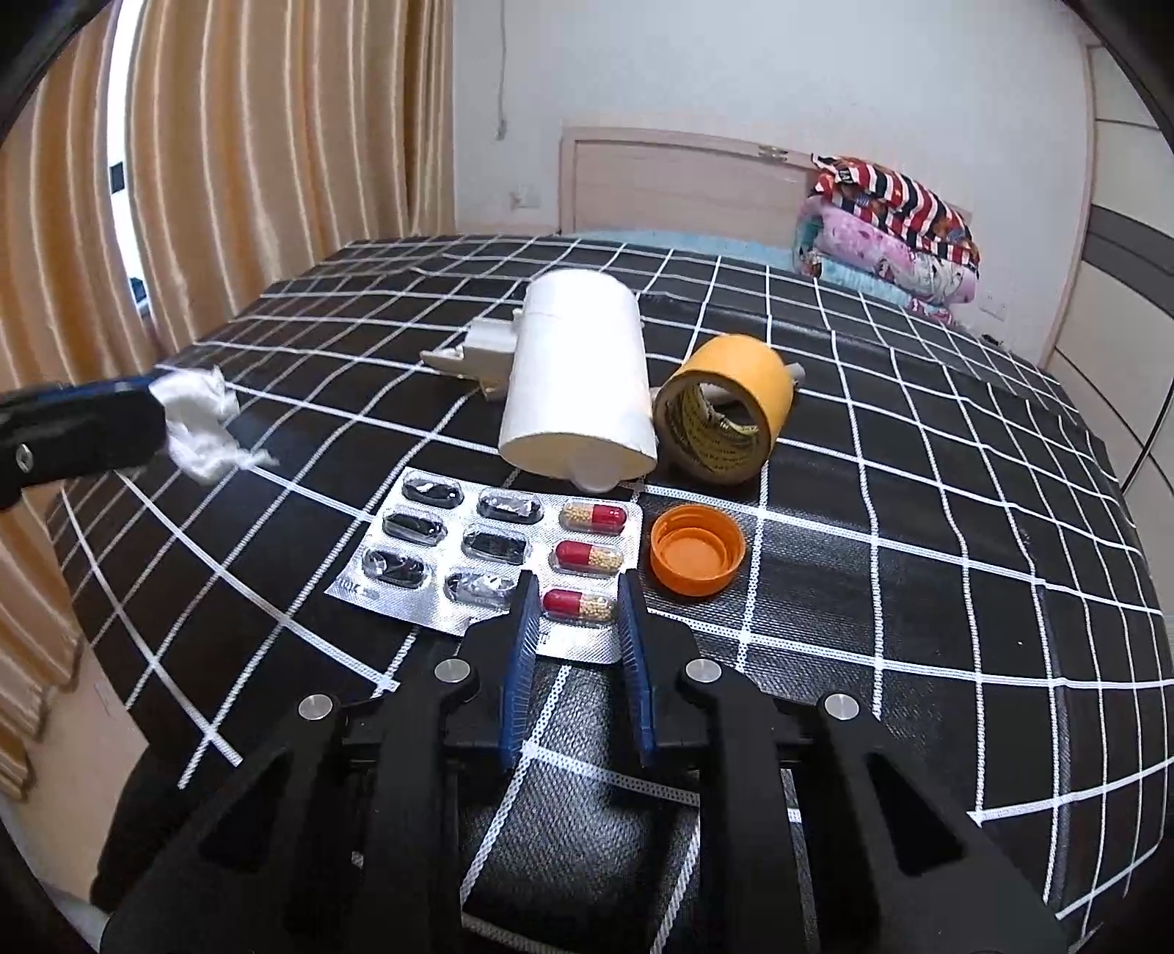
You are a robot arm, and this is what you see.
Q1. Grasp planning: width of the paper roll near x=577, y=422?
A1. To fit around the paper roll near x=577, y=422, the fingers should spread 5.4 centimetres.

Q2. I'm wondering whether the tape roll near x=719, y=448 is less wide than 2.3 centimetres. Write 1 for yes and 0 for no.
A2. 0

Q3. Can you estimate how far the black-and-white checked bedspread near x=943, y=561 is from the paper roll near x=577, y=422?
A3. The 3D distance between the paper roll near x=577, y=422 and the black-and-white checked bedspread near x=943, y=561 comes to 15.8 centimetres.

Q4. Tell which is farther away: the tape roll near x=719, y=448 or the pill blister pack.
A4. Seen from the camera, of the tape roll near x=719, y=448 and the pill blister pack the further one is the tape roll.

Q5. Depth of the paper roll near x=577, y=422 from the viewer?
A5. Along the camera's viewing axis, the paper roll near x=577, y=422 is 14.9 centimetres out.

